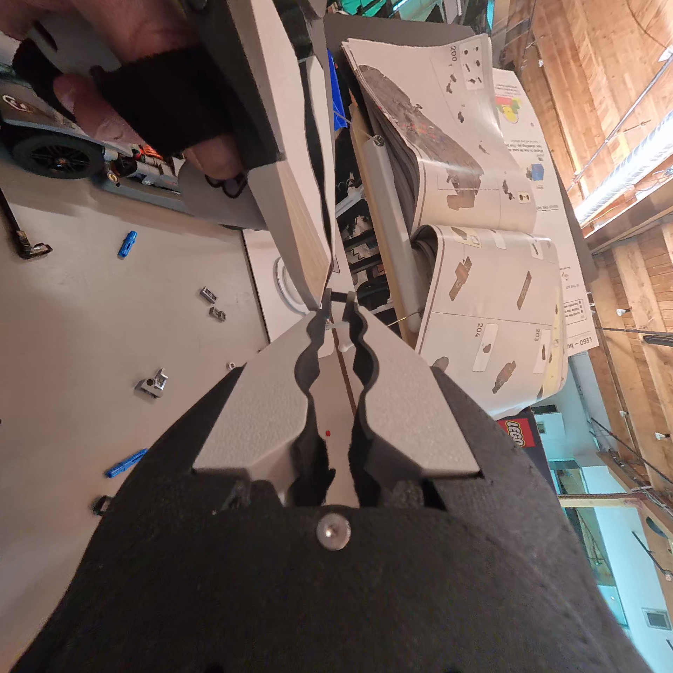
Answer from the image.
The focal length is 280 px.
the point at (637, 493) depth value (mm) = 4885
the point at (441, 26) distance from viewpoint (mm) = 403
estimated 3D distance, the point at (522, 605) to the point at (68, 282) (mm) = 251
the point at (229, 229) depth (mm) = 325
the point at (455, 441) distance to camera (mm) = 70
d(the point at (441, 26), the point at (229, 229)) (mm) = 428
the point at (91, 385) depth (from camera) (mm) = 176
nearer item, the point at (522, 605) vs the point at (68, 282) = point at (522, 605)
